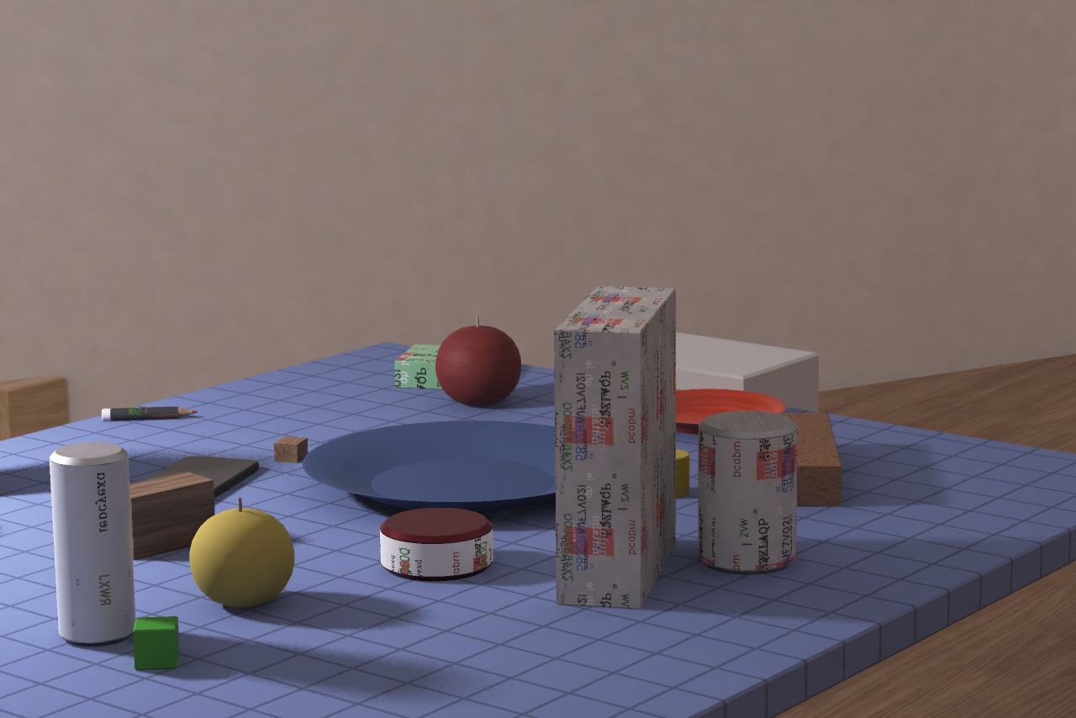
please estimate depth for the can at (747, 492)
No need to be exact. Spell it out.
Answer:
one hundred eighty-six centimetres
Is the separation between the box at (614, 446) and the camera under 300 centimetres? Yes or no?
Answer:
yes
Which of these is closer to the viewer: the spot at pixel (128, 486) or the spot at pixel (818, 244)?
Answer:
the spot at pixel (128, 486)
